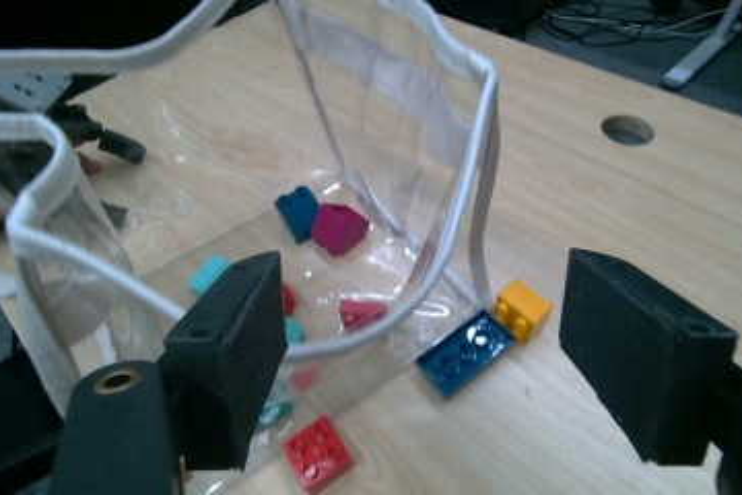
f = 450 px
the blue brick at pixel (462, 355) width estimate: 3.2 cm
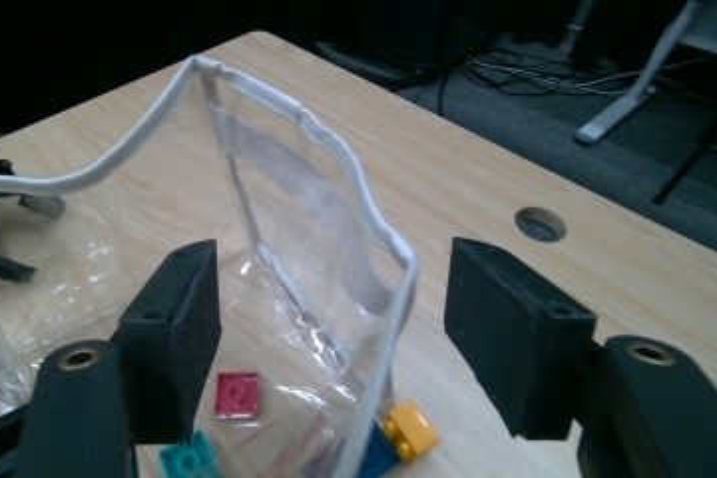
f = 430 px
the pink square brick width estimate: 3.0 cm
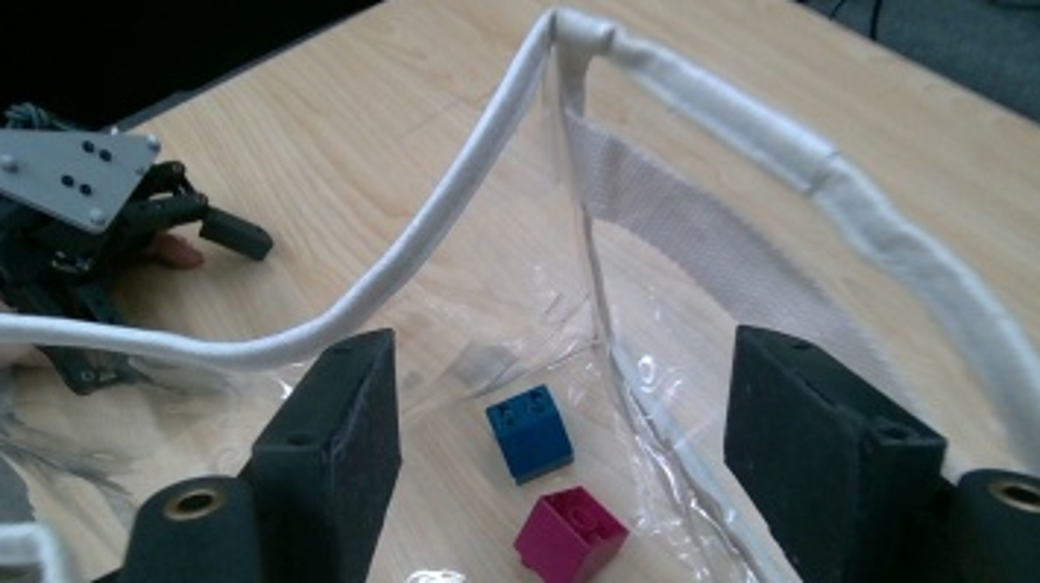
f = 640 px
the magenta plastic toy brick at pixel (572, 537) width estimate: 3.9 cm
